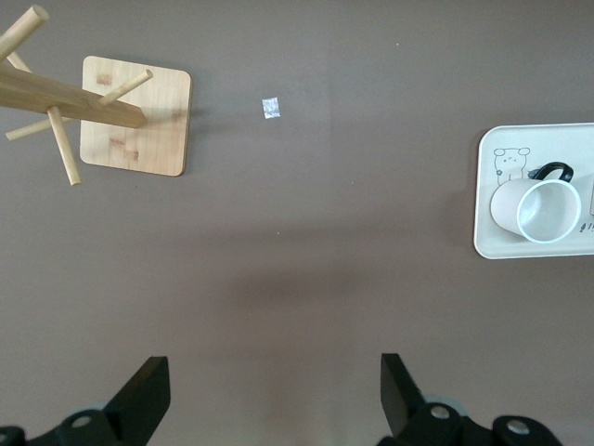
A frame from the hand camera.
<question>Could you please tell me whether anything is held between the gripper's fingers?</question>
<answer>No, the gripper's fingers are apart and nothing is held between them.</answer>
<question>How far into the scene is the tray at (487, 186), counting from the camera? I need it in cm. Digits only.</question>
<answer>59.3</answer>
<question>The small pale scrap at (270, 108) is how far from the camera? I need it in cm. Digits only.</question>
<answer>56.1</answer>
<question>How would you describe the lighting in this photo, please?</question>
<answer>Dim and soft, with faint shadows.</answer>
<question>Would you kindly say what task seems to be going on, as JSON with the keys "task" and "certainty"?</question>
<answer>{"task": "possibly moving a mug between a tray and a wooden peg stand", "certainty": "low"}</answer>
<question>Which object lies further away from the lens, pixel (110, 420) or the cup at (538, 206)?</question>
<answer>cup at (538, 206)</answer>
